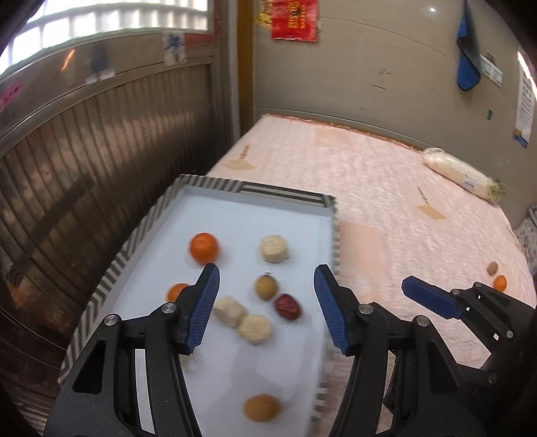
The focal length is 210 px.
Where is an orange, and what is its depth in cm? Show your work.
Position in the image: (204, 244)
Edge pixels: (189, 248), (218, 248)
Span in pixels = 218 - 189 = 29 px
True span ≈ 3.1 cm
Distance = focal length · true span / span in pixels = 210 · 3.1 / 29 = 22.4 cm
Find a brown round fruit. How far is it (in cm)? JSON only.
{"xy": [286, 305], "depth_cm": 17.3}
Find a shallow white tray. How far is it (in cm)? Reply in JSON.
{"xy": [226, 370], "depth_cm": 14.1}
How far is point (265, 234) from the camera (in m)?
0.253
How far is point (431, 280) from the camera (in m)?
0.200
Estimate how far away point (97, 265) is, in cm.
26.9
